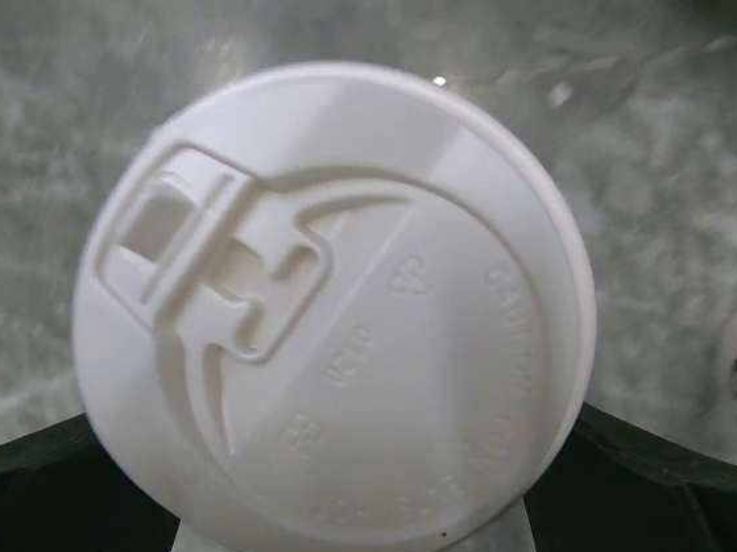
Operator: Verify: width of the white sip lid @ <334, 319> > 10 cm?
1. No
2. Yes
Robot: 1
